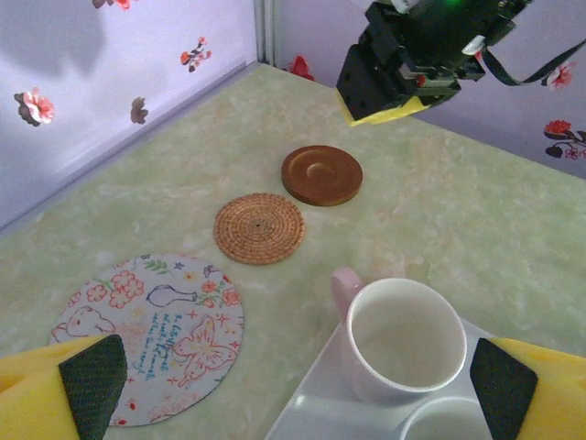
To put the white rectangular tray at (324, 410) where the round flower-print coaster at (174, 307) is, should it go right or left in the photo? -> left
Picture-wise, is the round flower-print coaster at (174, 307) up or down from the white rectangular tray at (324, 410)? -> up
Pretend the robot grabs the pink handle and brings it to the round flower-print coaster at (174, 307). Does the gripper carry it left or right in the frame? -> left
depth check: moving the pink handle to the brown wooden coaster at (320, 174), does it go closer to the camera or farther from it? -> farther
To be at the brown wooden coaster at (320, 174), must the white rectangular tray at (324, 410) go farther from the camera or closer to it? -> farther
